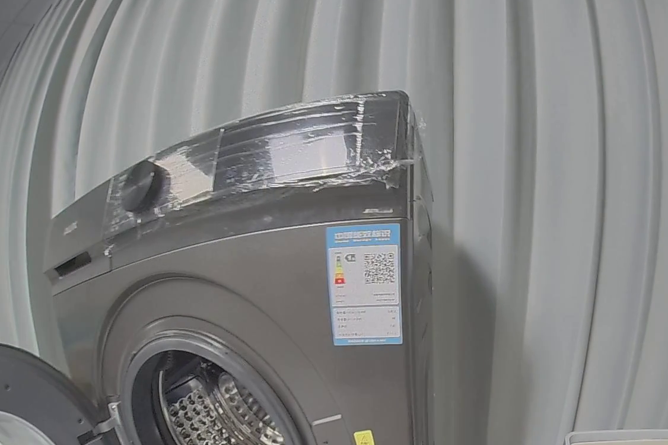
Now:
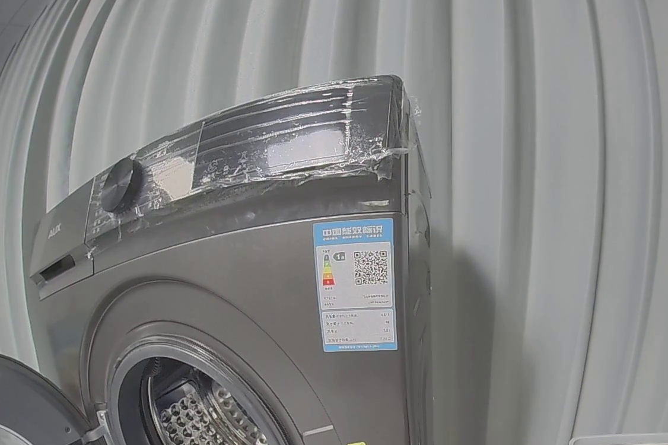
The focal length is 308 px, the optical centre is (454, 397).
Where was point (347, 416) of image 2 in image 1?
[355, 406]
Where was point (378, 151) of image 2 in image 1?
[387, 162]
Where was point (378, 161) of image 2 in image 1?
[387, 171]
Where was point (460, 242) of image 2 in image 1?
[461, 243]
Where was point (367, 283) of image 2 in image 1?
[375, 283]
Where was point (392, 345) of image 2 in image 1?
[398, 340]
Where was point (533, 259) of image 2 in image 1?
[531, 260]
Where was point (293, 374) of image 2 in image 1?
[304, 366]
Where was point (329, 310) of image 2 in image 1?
[340, 307]
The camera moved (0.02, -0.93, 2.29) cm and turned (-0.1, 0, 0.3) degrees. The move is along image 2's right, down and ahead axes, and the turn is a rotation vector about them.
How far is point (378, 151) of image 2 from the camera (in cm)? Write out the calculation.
Same point in image 1: (387, 162)
Lens distortion: too large to triangulate
Depth by eye: about 19.2 cm
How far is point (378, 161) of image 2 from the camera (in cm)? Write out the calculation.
Same point in image 1: (387, 171)
Lens distortion: too large to triangulate
Depth by eye: about 19.4 cm
